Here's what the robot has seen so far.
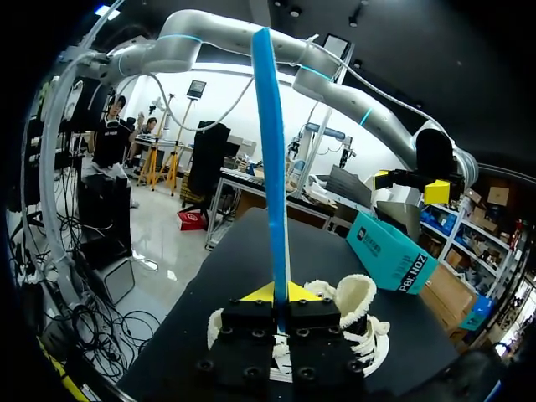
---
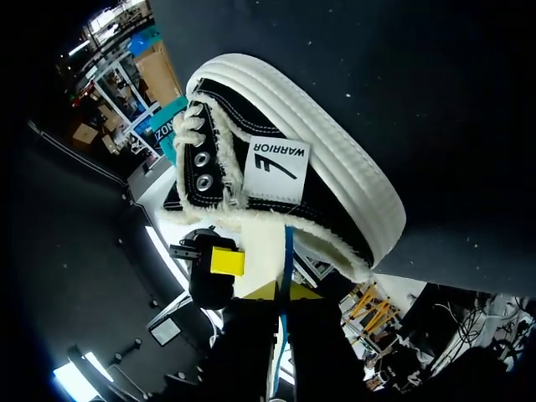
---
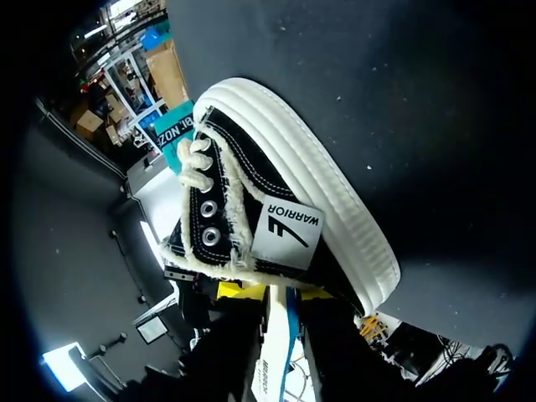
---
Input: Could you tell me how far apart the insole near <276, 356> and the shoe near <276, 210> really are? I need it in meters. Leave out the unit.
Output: 0.11
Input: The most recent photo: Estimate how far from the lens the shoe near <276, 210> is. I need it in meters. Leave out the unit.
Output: 0.10
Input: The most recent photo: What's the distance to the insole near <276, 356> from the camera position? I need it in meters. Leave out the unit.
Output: 0.10
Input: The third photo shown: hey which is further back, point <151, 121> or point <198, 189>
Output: point <151, 121>
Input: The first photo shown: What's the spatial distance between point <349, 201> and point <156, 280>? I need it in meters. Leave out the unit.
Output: 2.87
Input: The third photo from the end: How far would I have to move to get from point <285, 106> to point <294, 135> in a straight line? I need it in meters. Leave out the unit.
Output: 0.60
